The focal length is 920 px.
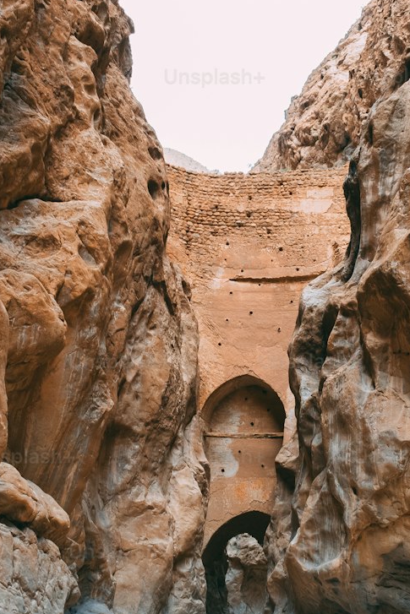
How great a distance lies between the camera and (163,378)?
51.1 feet

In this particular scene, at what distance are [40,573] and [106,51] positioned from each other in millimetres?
8628

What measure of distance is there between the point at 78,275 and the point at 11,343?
1583 mm

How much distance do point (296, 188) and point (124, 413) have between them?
10529mm

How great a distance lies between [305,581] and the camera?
13.7m

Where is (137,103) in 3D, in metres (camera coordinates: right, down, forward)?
(-1.16, -3.50, 16.48)

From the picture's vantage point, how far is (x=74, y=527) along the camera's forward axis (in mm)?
12701

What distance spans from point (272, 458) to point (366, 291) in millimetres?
10665

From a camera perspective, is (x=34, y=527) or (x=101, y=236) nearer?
(x=34, y=527)

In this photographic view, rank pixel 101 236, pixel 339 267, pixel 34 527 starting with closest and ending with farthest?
pixel 34 527, pixel 101 236, pixel 339 267

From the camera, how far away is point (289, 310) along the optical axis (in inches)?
913

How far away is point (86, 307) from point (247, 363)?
37.6ft

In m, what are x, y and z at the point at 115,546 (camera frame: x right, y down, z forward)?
(-1.43, 3.81, 14.44)

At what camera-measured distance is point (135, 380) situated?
1524cm

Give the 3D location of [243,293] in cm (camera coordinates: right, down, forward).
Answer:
(97, -33, 2342)

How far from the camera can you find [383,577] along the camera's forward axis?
12090 mm

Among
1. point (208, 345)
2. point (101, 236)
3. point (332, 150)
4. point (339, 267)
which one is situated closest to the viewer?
point (101, 236)

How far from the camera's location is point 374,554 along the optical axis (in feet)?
39.8

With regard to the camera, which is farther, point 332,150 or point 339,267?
point 332,150

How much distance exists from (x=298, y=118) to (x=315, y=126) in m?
2.23

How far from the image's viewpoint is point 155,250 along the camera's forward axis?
15.9m

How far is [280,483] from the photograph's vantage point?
1781cm
